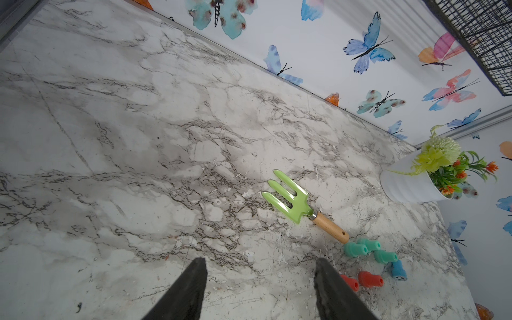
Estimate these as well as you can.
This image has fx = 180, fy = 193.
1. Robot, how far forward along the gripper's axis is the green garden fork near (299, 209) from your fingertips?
0.209 m.
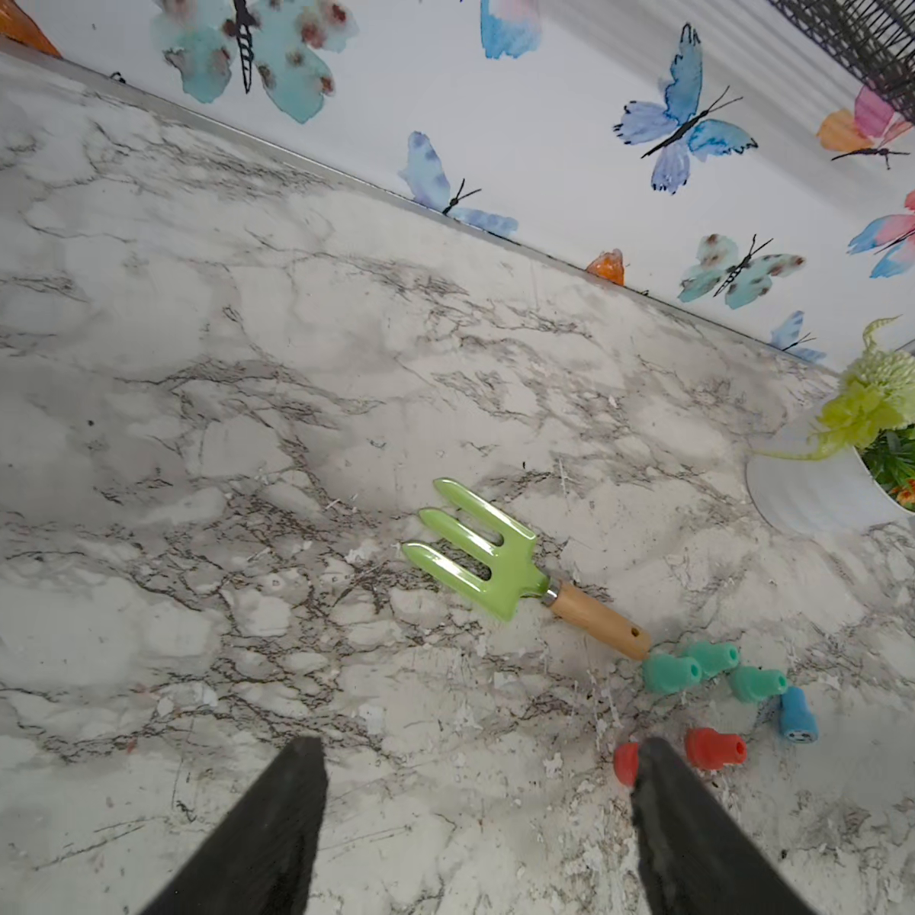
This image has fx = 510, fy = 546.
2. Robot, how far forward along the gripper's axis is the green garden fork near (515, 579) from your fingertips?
0.231 m.
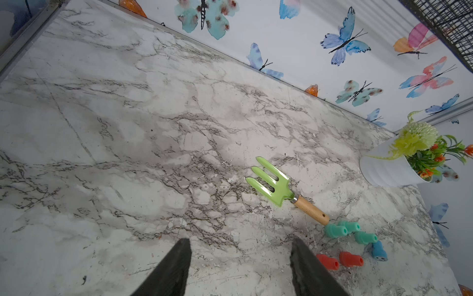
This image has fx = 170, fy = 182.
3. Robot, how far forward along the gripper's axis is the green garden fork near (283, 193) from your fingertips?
0.209 m.
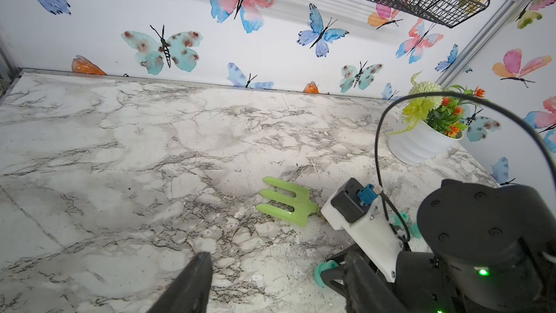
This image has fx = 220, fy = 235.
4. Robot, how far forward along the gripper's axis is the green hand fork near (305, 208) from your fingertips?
0.220 m.
